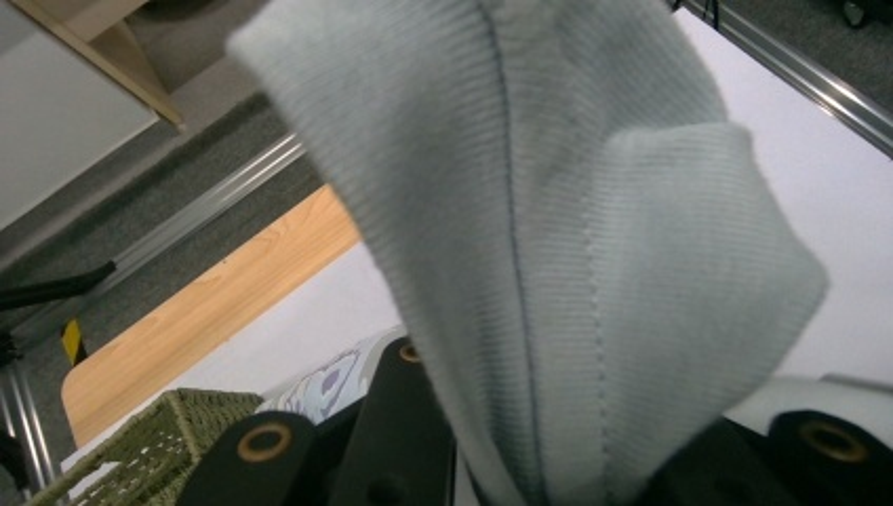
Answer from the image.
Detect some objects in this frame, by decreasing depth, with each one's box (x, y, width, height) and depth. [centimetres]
- wooden board: [11, 0, 172, 124]; 125.0 cm
- wooden board: [61, 188, 299, 259]; 49.8 cm
- green woven basket: [29, 388, 234, 118]; 38.0 cm

